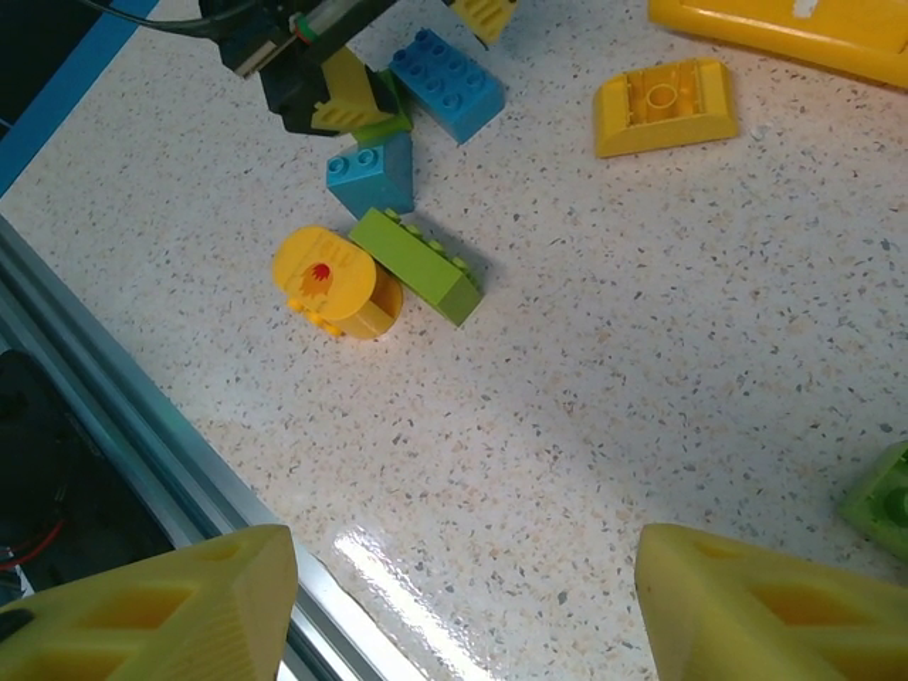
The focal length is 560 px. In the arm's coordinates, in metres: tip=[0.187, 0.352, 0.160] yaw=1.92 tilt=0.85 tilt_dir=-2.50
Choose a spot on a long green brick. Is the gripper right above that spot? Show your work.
Long green brick: at (419, 264)
Where the gripper would land: (577, 549)
Error right in the image ≈ -0.057 m
Error up in the image ≈ 0.122 m
Image right, in the arm's axes = (cos(yaw), sin(yaw)) = (cos(1.92), sin(1.92)) = (-0.342, 0.940)
Image up, in the arm's axes = (-sin(yaw), cos(yaw)) = (-0.940, -0.342)
Move = error right · image right + error up · image up = -0.057 · (-0.342, 0.940) + 0.122 · (-0.940, -0.342) = (-0.095, -0.095) m
New position = tip + move = (0.187, 0.352) + (-0.095, -0.095) = (0.092, 0.257) m
Length of the move = √((-0.095)² + (-0.095)²) = 0.134 m
Lined up (within 0.02 m)? 0.134 ≥ 0.02, so no
